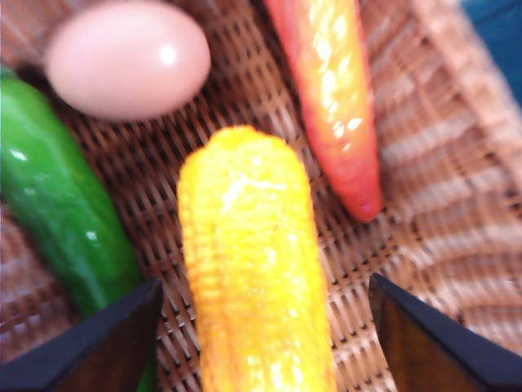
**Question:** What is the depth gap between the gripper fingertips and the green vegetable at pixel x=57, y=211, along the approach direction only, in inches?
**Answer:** 0.8 inches

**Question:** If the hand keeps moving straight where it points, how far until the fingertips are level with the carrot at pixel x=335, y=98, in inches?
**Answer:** 1.6 inches

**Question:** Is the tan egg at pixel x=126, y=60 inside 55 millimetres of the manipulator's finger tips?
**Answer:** No

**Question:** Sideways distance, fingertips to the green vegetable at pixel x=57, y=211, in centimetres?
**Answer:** Left by 7.7 centimetres

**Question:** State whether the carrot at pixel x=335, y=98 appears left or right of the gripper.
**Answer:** Right

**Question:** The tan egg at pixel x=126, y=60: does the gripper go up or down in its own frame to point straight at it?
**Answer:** Up

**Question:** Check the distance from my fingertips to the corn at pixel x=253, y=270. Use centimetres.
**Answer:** 1.0 centimetres

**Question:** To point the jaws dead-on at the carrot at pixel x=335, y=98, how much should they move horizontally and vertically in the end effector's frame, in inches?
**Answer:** Right by 1.0 inches, up by 2.2 inches

